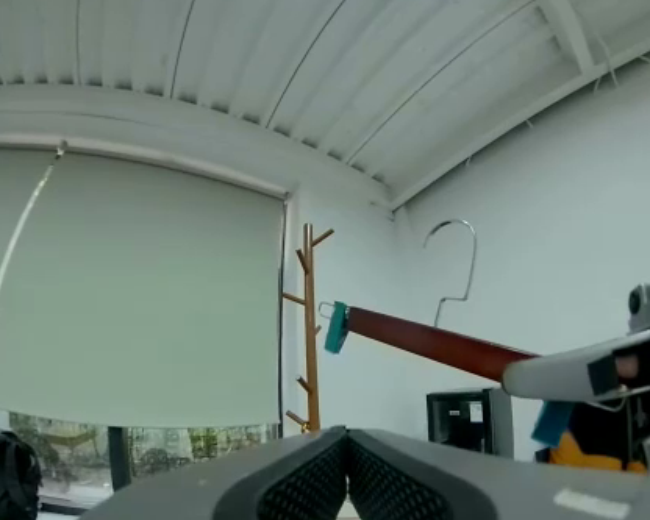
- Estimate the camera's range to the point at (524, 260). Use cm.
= 123
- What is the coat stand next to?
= The window with the blind.
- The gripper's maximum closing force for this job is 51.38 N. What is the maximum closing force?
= The maximum closing force is 51.38 N.
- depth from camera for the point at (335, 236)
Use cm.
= 177
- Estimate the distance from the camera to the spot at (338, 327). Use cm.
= 26
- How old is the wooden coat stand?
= Can't tell from the photo.
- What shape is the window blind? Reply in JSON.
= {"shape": "rectangular"}
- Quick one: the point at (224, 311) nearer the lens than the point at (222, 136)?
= yes
